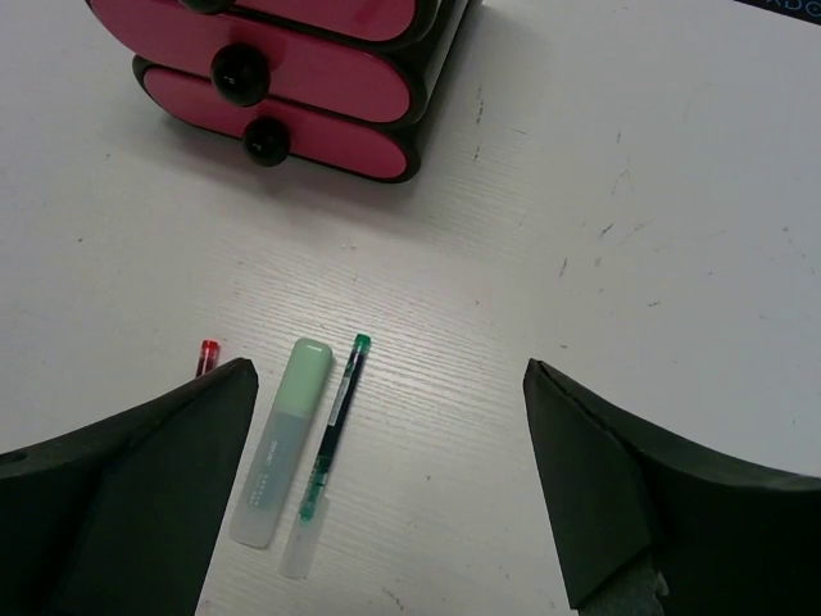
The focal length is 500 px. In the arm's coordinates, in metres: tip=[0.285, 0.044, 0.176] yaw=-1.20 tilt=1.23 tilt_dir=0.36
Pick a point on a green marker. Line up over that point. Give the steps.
Green marker: pixel (285, 438)
Spot straight below the gripper: (390, 433)
Error right in the image: about -0.062 m
Error up in the image: about -0.004 m
Image right, in the arm's axes = (cos(yaw), sin(yaw)) = (cos(-1.20), sin(-1.20)) = (0.362, -0.932)
Image up, in the arm's axes = (-sin(yaw), cos(yaw)) = (0.932, 0.362)
Move = error right * image right + error up * image up = -0.062 * (0.362, -0.932) + (-0.004) * (0.932, 0.362) = (-0.026, 0.056) m
New position = tip + move = (0.285, 0.044) + (-0.026, 0.056) = (0.259, 0.100) m
Length of the move = sqrt((-0.026)^2 + 0.056^2) = 0.062 m
Lined up to begin with (within 0.02 m)? 0.062 >= 0.02, so no
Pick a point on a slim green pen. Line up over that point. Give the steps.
Slim green pen: pixel (331, 430)
Spot straight below the gripper: (390, 433)
Error right in the image: about -0.034 m
Error up in the image: about 0.000 m
Image right, in the arm's axes = (cos(yaw), sin(yaw)) = (cos(-1.20), sin(-1.20)) = (0.362, -0.932)
Image up, in the arm's axes = (-sin(yaw), cos(yaw)) = (0.932, 0.362)
Move = error right * image right + error up * image up = -0.034 * (0.362, -0.932) + 0.000 * (0.932, 0.362) = (-0.012, 0.032) m
New position = tip + move = (0.285, 0.044) + (-0.012, 0.032) = (0.273, 0.076) m
Length of the move = sqrt((-0.012)^2 + 0.032^2) = 0.034 m
Lined up to begin with (within 0.02 m)? 0.034 >= 0.02, so no
